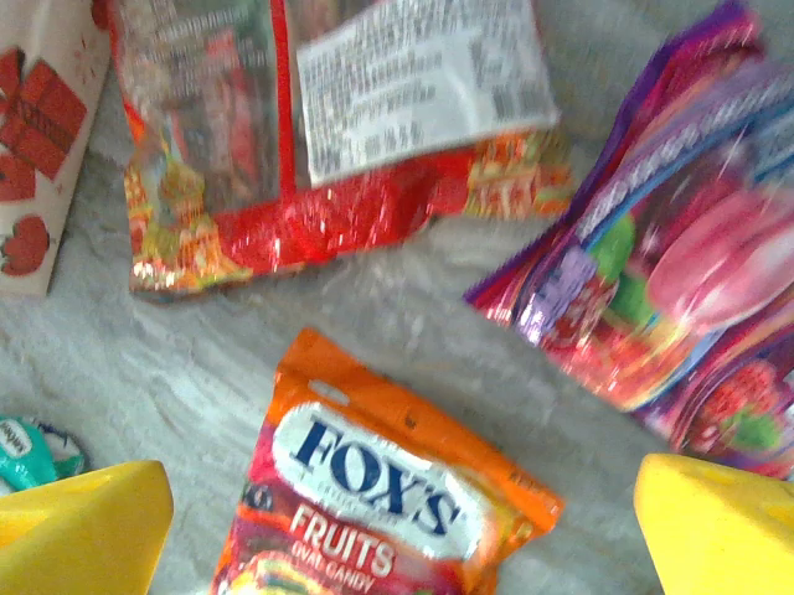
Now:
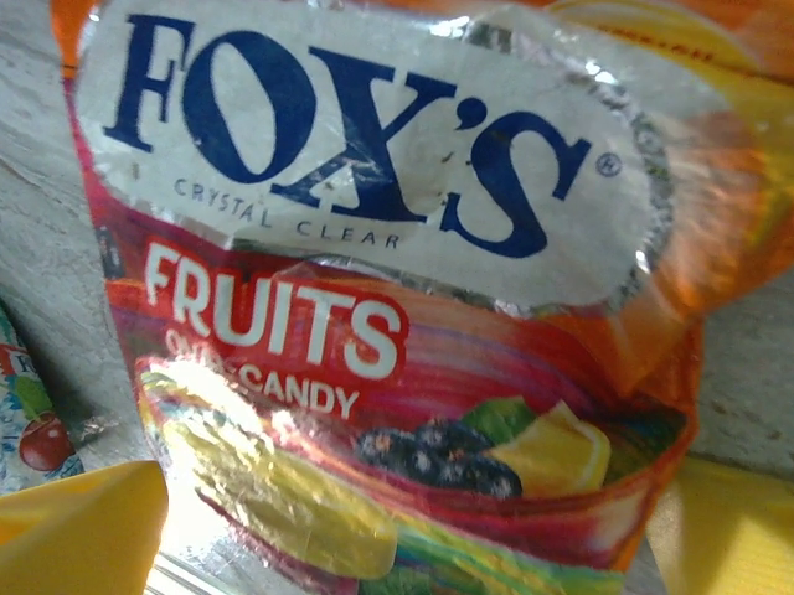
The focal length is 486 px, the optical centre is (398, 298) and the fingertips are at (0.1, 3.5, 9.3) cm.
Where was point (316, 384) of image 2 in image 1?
[358, 575]
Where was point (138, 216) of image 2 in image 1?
[296, 493]
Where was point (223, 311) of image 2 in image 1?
[328, 539]
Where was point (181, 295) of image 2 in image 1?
[310, 529]
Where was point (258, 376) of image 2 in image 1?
[335, 568]
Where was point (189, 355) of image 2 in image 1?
[303, 554]
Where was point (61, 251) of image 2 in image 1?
[177, 470]
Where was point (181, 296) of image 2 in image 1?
[310, 530]
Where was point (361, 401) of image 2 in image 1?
[374, 585]
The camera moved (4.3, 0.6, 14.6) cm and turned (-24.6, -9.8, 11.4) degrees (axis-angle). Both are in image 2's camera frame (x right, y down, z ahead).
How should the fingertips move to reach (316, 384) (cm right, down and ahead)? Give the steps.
Match in image 1: (358, 575)
Lens distortion: small
Without the rotation = (358, 575) rotated by (24.6, 9.8, -11.4) degrees = (471, 337)
Shift in x = 471 - 316 = 155 px
Pixels from centre = 471 - 398 = 73 px
Depth = (focal length * move right - pixels from centre * move ahead) / shift = (486 * 4.3 - 73 * 14.6) / 155 = (2089.8 - 1065.8) / 155 = 1024 / 155 = 6.6 cm
Right of the camera = (x - centre x) * depth / focal length = (316 - 398) * 6.6 / 486 = -1.1 cm
Down from the camera = (y - centre y) * depth / focal length = (384 - 298) * 6.6 / 486 = 1.2 cm
From the fingertips = (right, down, depth) - fingertips = (-1.1, 1.2, 6.6) - (0.1, 3.5, 9.3) = (-1.2, -2.3, -2.7) cm
Is that point where the fingertips would close? no
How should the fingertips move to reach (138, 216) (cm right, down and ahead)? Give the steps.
Match in image 1: (296, 493)
Lens distortion: small
Without the rotation = (296, 493) rotated by (24.6, 9.8, -11.4) degrees = (403, 281)
Shift in x = 403 - 138 = 265 px
Pixels from centre = 403 - 398 = 5 px
Depth = (focal length * move right - pixels from centre * move ahead) / shift = (486 * 4.3 - 5 * 14.6) / 265 = (2089.8 - 73) / 265 = 2016.8 / 265 = 7.6 cm
Right of the camera = (x - centre x) * depth / focal length = (138 - 398) * 7.6 / 486 = -4.1 cm
Down from the camera = (y - centre y) * depth / focal length = (216 - 298) * 7.6 / 486 = -1.3 cm
From the fingertips = (right, down, depth) - fingertips = (-4.1, -1.3, 7.6) - (0.1, 3.5, 9.3) = (-4.2, -4.8, -1.7) cm
Is that point where the fingertips would close? no
